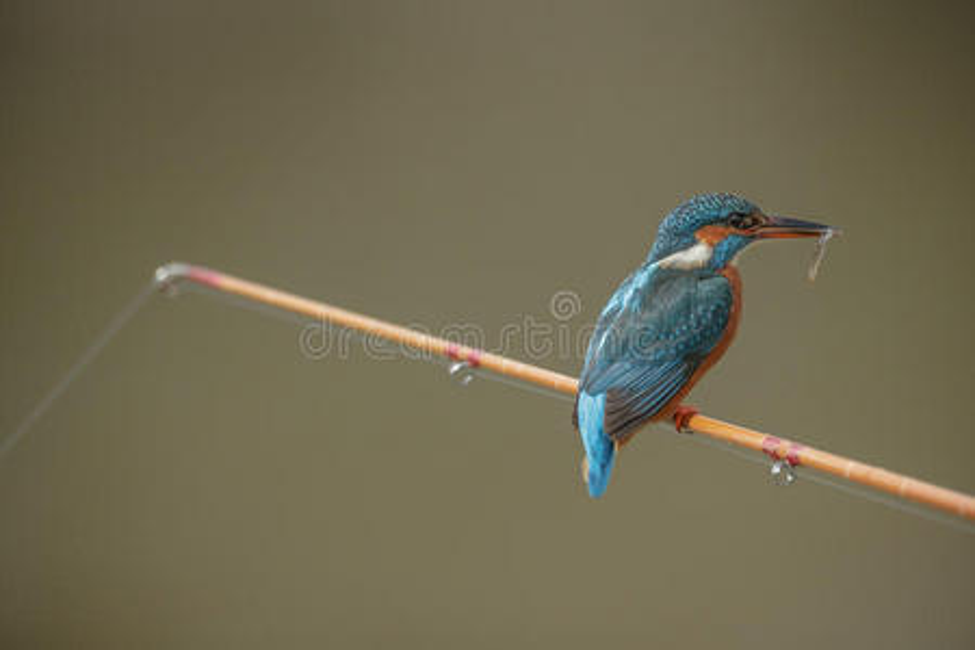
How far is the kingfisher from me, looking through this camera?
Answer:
around 0.525 m
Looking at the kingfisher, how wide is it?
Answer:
around 0.051 m
